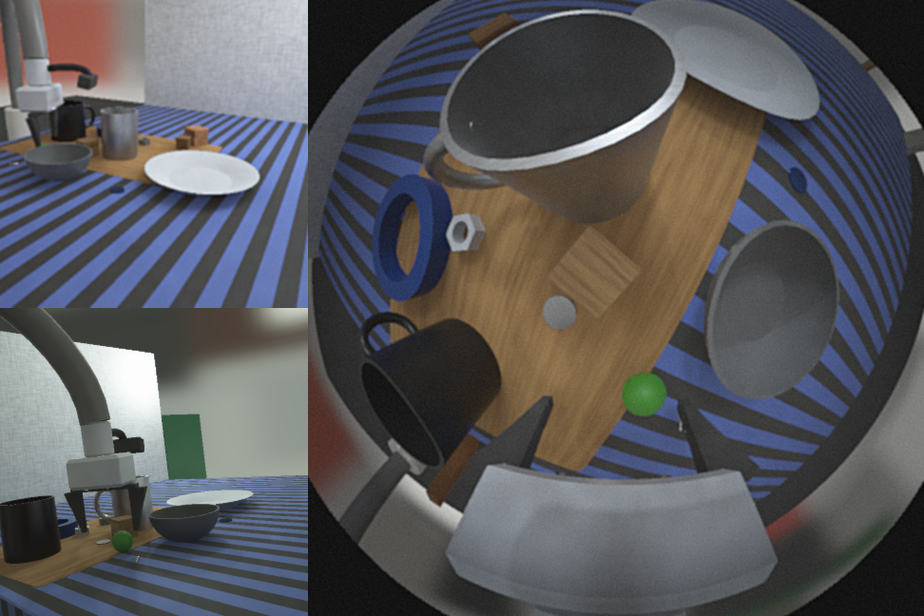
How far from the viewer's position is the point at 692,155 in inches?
4.67

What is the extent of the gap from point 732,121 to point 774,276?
126 millimetres

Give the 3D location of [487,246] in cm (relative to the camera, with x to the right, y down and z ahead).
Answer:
(-9.3, -4.4, 13.6)

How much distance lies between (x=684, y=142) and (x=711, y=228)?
0.065 meters

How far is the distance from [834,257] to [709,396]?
7.09 inches

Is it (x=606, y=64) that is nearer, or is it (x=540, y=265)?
(x=606, y=64)

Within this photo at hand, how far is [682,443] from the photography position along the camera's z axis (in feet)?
0.576

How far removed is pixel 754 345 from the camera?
0.143 metres

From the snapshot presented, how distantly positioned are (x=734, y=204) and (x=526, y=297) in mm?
159

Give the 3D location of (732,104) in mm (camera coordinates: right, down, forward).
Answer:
(94, -163, 104)

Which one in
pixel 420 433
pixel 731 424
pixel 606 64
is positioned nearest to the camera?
pixel 606 64

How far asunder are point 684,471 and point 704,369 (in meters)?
0.136

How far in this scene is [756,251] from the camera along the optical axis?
12.2 centimetres

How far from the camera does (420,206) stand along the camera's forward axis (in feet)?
0.345

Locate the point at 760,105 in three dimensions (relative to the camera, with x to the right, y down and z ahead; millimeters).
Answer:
(104, -145, 84)

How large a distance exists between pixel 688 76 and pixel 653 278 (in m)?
0.176

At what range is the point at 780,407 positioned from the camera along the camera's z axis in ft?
0.548

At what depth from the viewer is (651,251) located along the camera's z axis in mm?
136

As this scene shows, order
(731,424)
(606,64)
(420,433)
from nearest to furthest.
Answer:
(606,64) < (420,433) < (731,424)

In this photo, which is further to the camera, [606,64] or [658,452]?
[658,452]

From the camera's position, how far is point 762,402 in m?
0.165

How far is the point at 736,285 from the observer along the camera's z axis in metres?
0.135

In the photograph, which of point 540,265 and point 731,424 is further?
point 731,424
